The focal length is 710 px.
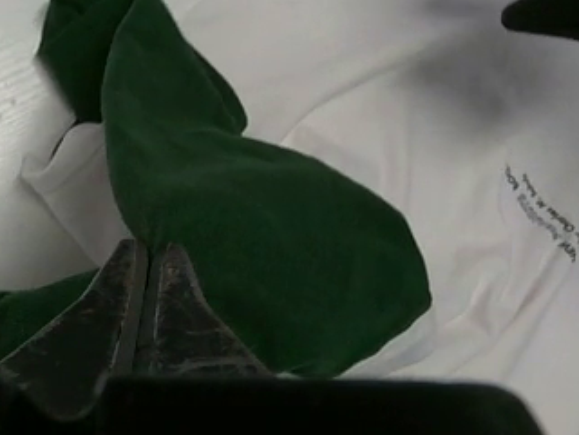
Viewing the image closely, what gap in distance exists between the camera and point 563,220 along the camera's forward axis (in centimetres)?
48.4

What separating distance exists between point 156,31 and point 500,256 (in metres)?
0.254

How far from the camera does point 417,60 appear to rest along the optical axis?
426 millimetres

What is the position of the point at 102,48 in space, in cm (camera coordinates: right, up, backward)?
(-8.3, 7.5, -30.3)

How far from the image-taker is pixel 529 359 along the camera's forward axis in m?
0.455

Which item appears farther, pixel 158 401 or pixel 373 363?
pixel 373 363

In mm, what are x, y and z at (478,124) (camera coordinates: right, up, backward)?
(113, 57, -450)

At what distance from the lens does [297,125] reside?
375 millimetres

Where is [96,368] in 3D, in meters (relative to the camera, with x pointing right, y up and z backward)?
(-0.023, -0.018, -0.082)

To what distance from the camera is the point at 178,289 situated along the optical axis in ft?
0.370

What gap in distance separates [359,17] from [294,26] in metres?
0.045

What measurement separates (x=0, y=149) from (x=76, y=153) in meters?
0.034

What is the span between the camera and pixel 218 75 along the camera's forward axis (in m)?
0.349

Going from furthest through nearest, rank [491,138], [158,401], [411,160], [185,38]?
1. [491,138]
2. [411,160]
3. [185,38]
4. [158,401]

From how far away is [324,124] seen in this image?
38.5 centimetres

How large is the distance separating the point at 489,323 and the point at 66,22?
0.963 ft

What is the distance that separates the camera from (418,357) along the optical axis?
0.407 metres

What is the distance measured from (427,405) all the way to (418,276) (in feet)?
0.701

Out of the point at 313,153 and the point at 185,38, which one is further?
the point at 313,153

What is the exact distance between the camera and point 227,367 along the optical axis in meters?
0.084

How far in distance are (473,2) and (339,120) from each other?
0.136 metres

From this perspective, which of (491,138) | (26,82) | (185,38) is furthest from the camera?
(491,138)

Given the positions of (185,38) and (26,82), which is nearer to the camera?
(26,82)
